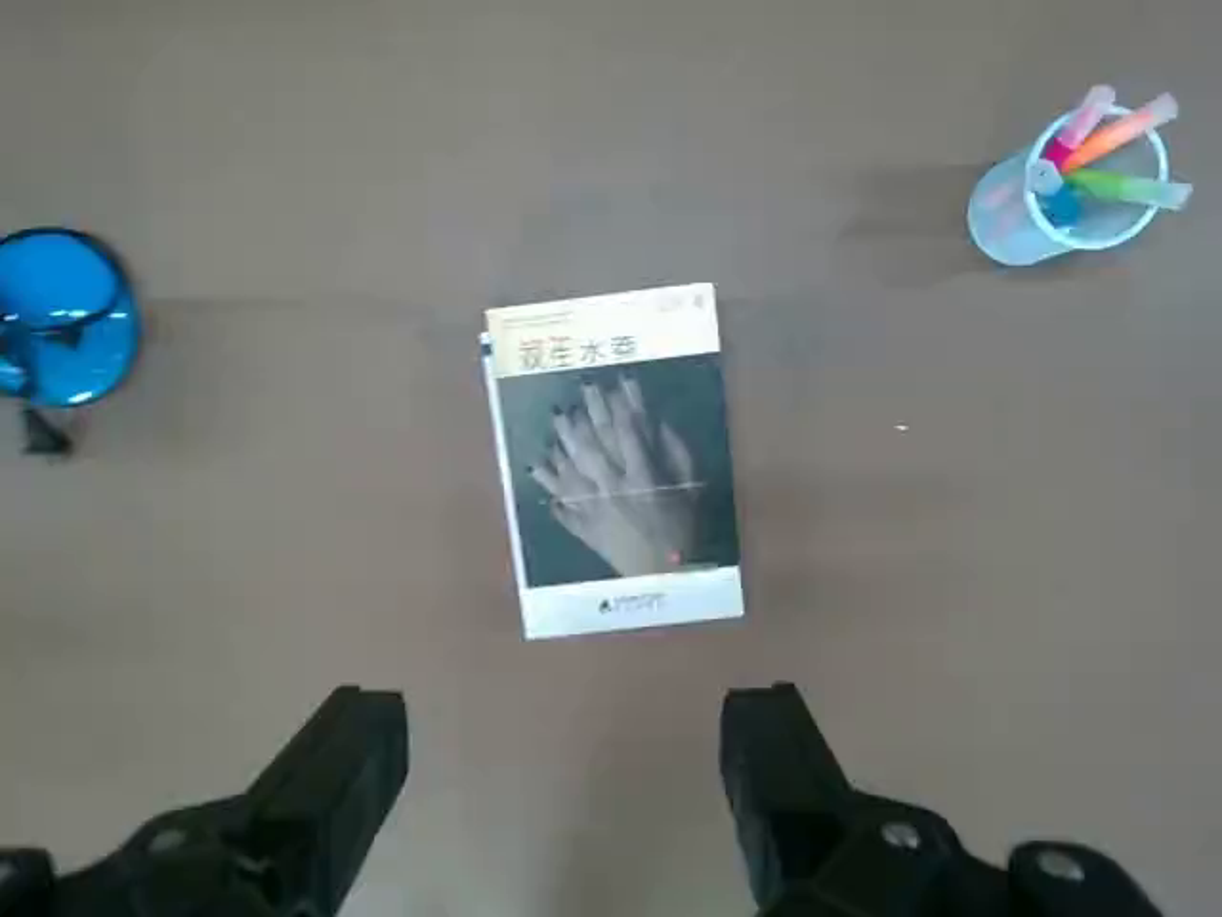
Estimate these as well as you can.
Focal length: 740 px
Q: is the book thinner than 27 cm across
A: yes
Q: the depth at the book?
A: 54.7 cm
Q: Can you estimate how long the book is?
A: 25.4 cm
